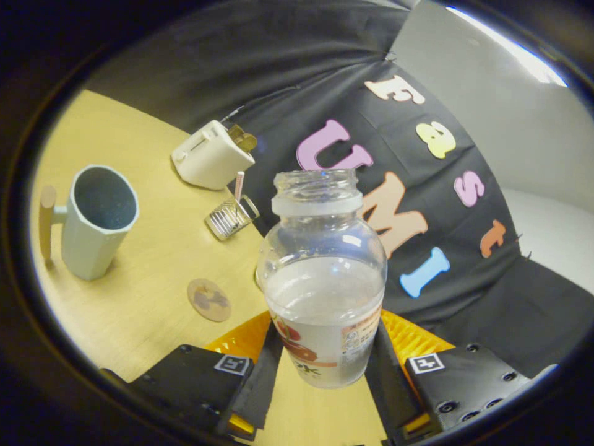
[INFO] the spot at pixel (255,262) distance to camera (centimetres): 52.1
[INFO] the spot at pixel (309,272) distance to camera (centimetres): 8.3
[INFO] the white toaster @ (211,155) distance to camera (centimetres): 43.1
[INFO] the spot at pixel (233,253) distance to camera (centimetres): 46.0
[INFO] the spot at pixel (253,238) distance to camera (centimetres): 64.0
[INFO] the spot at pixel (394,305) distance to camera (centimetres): 76.6
